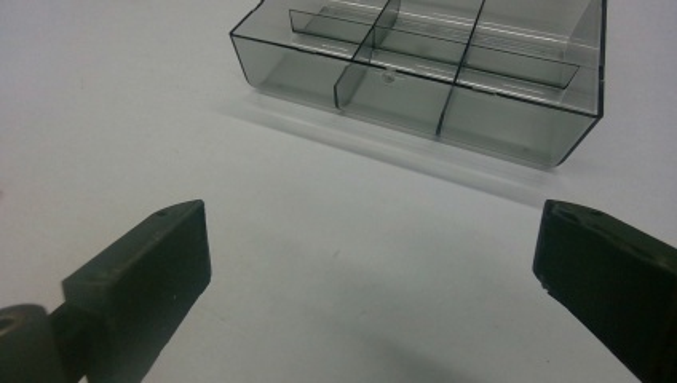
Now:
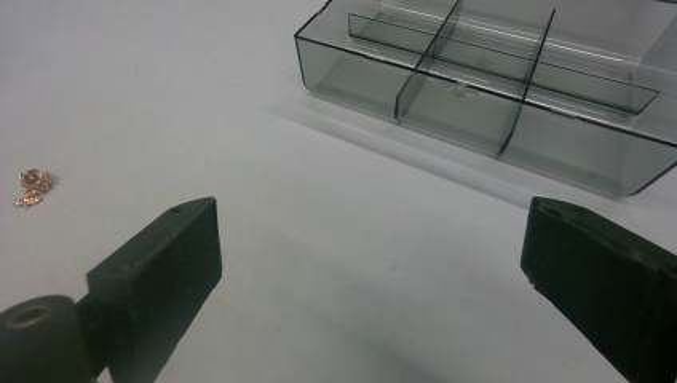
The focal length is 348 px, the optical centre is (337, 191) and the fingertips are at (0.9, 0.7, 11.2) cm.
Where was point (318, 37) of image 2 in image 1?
[256, 34]
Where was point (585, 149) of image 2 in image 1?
[518, 125]
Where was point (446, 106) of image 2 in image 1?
[385, 93]
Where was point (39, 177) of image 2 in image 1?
out of view
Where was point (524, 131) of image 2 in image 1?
[460, 112]
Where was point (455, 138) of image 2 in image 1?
[397, 123]
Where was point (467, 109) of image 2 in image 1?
[405, 95]
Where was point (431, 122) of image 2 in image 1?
[373, 109]
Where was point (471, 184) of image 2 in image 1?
[414, 166]
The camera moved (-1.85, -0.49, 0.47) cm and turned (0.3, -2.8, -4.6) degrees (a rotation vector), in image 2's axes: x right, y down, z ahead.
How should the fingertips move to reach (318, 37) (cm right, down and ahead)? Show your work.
Same point in image 1: (256, 34)
Lens distortion: small
Without the rotation = (256, 34) rotated by (-0.3, 2.8, 4.6) degrees = (286, 32)
Shift in x = 286 - 318 = -32 px
Pixels from centre = 286 - 337 = -51 px
Depth = (focal length × move right - pixels from centre × move ahead) / shift = (348 × (-1.85) - (-51) × 0.47) / (-32) = (-643.8 - (-23.97)) / (-32) = -619.83 / (-32) = 19.4 cm
Right of the camera = (x - centre x) × depth / focal length = (318 - 337) × 19.4 / 348 = -1.1 cm
Down from the camera = (y - centre y) × depth / focal length = (37 - 191) × 19.4 / 348 = -8.6 cm
Offset = (right, down, depth) - fingertips = (-1.1, -8.6, 19.4) - (0.9, 0.7, 11.2) = (-2.0, -9.3, 8.2) cm
Between the fingers? no
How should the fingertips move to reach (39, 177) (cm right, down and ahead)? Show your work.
Same point in image 1: out of view, so can't triangulate
Depth ≈ 19.0 cm
Right of the camera ≈ -16.5 cm
Down from the camera ≈ -0.8 cm
Offset = (right, down, depth) - fingertips = (-16.5, -0.8, 19.0) - (0.9, 0.7, 11.2) = (-17.4, -1.5, 7.8) cm
Between the fingers? no
